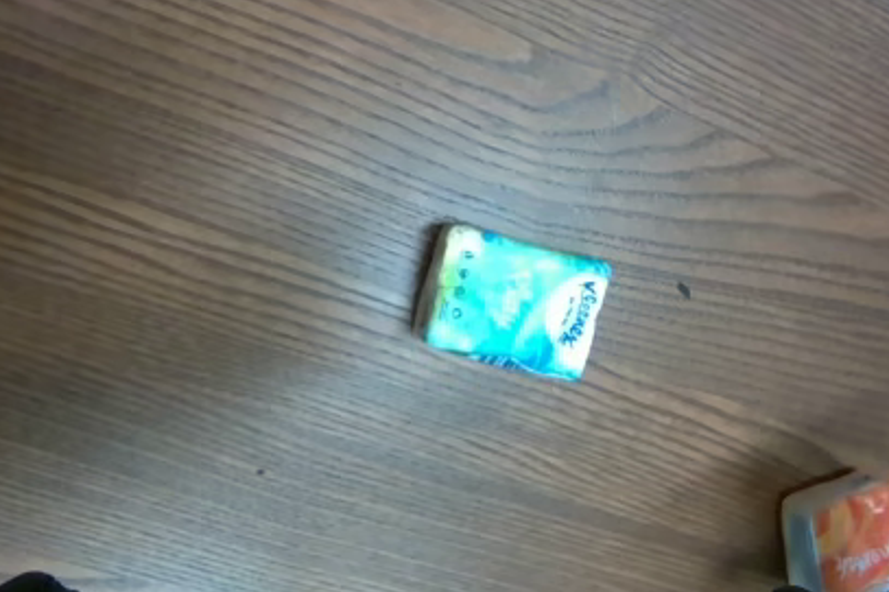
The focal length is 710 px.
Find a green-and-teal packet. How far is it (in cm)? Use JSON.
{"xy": [510, 291], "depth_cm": 29.8}
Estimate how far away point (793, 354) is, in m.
0.364
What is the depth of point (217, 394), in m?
0.313
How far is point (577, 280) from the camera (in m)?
0.301
